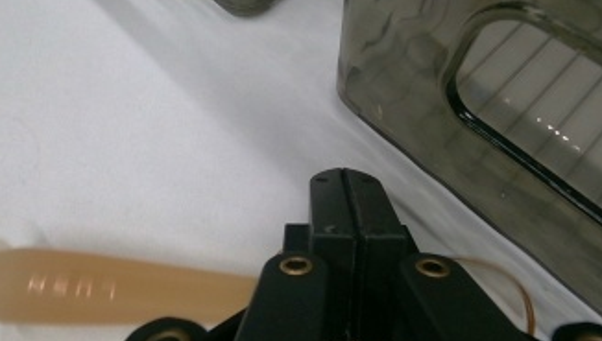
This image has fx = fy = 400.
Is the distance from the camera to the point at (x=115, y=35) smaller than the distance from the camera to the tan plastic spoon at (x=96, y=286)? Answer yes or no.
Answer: No.
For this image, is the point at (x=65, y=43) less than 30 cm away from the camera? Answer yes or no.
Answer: Yes.
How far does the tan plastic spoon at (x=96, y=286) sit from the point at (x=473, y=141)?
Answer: I'd say 101 mm.
